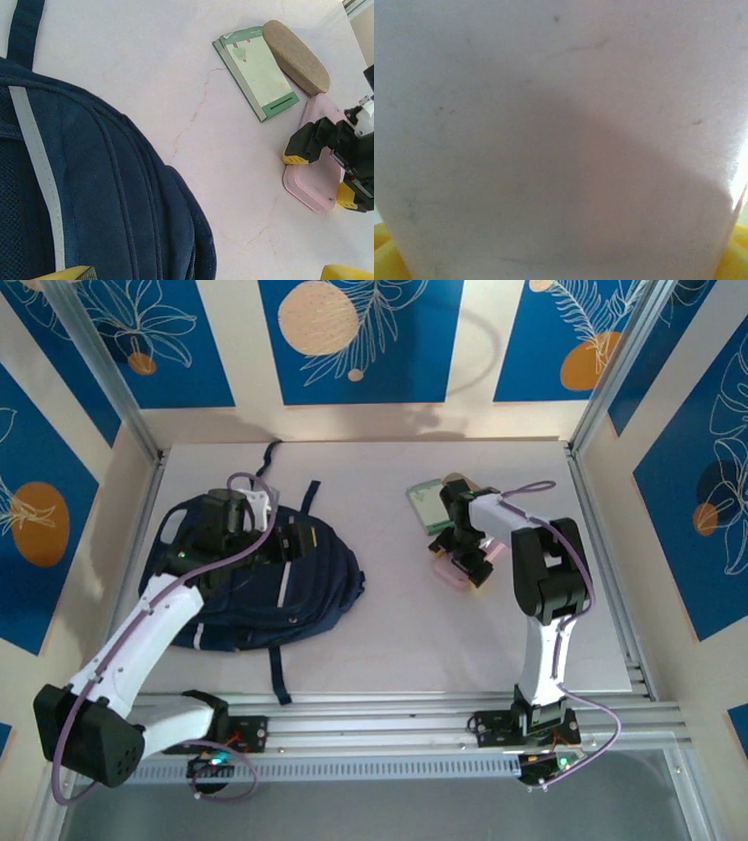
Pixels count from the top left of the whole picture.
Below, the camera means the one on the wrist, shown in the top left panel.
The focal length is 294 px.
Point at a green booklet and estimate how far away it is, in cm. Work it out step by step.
Location: (255, 72)
Opposite edges: (235, 31), (281, 112)
Apparent size = sqrt((281 - 235)^2 + (112 - 31)^2) = 93 px
Real size: about 14.2 cm
Depth = focal length * real size / apparent size = 294 * 14.2 / 93 = 44.9 cm
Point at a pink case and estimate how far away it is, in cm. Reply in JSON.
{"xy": [311, 180], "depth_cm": 42.8}
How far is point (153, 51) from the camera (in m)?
0.386
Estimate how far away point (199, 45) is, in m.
0.432
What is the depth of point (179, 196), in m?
0.264
